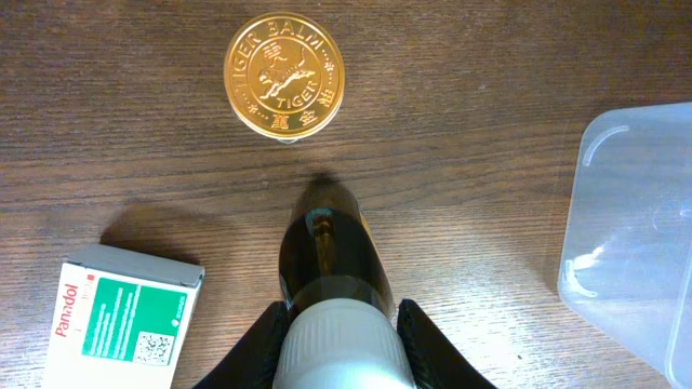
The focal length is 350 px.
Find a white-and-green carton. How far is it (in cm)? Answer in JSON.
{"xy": [128, 291], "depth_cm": 14.0}
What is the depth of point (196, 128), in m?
0.159
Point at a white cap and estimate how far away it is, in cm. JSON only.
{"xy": [342, 347], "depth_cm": 6.7}
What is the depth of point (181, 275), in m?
0.154
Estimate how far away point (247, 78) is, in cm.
11.0
